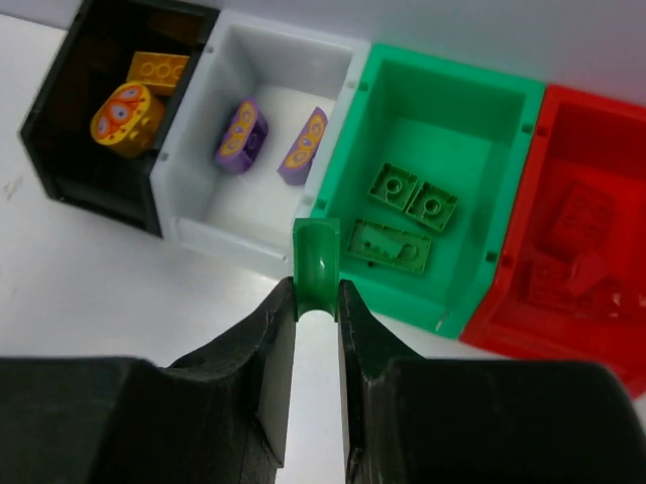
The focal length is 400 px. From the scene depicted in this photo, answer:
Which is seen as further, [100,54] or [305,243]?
[100,54]

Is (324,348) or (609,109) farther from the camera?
(609,109)

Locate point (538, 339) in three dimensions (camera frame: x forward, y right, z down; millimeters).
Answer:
(263, 138, 66)

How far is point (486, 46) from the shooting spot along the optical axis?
0.250 metres

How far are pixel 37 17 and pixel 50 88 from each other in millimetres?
172

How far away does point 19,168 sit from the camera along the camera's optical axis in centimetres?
38.8

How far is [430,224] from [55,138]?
31.4 cm

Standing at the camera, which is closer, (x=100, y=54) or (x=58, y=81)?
(x=58, y=81)

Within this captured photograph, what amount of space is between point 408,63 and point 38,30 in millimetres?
404

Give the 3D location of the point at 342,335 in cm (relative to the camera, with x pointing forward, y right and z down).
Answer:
(9.2, 0.3, 2.2)

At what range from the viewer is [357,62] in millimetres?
279

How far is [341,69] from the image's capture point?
1.008 ft

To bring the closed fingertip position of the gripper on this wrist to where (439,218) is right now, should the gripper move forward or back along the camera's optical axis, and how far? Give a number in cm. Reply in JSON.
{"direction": "forward", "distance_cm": 16.3}

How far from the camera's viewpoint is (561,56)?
238 mm

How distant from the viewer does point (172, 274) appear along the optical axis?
0.349 meters

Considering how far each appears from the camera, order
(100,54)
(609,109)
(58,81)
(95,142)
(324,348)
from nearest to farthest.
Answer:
(324,348)
(609,109)
(58,81)
(100,54)
(95,142)

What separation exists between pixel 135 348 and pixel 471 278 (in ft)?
0.925

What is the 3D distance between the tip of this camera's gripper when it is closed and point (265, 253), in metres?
0.153

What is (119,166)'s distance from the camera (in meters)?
0.370

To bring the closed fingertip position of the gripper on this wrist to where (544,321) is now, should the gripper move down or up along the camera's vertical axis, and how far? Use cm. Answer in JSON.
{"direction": "down", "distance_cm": 4.3}

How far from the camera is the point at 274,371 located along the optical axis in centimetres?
6.8

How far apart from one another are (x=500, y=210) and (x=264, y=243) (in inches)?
6.57

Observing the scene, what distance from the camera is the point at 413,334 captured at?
31.7cm

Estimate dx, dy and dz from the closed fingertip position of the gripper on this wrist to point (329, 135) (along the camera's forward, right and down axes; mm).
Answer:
(123, 4, -90)

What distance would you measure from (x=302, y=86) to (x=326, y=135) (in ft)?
0.344

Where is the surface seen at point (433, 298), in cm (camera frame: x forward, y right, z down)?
(31.3, 8.1, 4.7)

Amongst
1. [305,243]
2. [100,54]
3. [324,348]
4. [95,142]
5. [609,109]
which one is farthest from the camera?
[95,142]
